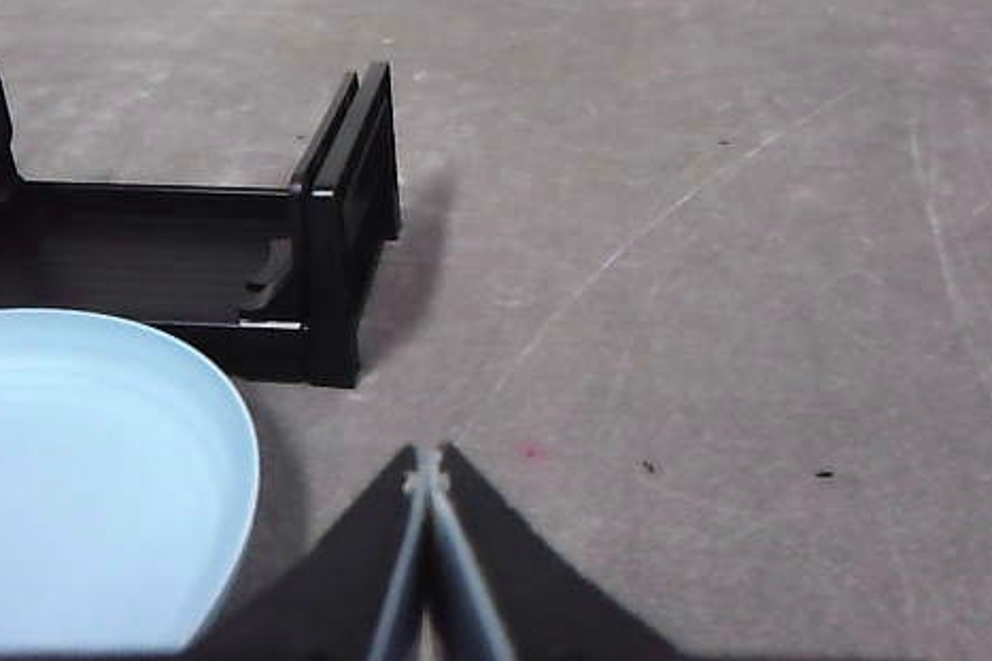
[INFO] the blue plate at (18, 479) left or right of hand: left
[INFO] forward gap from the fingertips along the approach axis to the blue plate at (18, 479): 14.9 cm
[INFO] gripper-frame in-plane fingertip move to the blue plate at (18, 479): left 13.1 cm and down 9.7 cm
